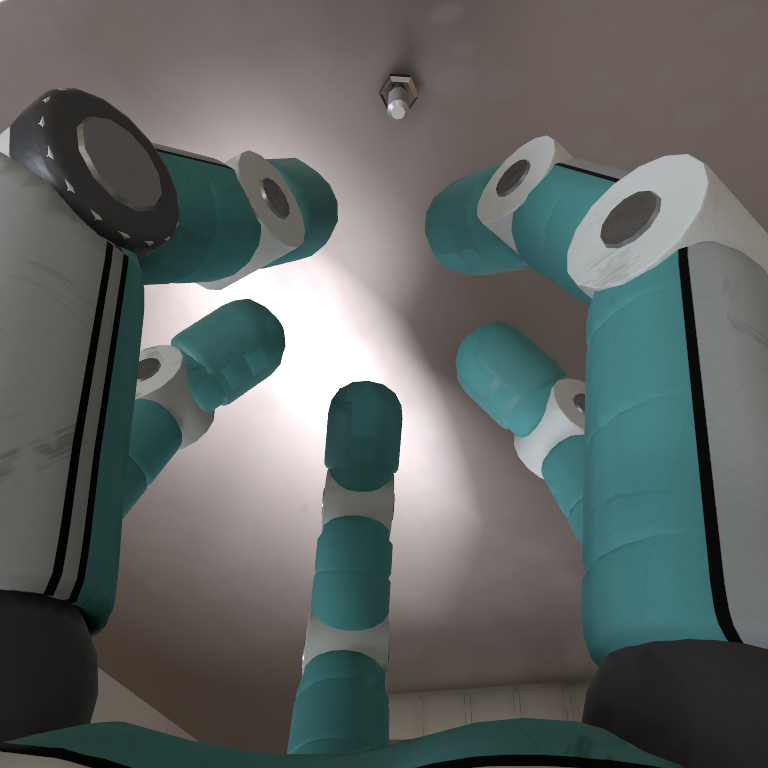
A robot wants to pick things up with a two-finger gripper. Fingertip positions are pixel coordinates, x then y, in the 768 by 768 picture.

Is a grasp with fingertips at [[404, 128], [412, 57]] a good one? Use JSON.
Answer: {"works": true}

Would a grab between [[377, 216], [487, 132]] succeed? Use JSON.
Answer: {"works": false, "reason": "misses"}

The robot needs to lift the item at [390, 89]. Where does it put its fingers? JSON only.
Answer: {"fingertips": [[398, 133], [401, 48]]}

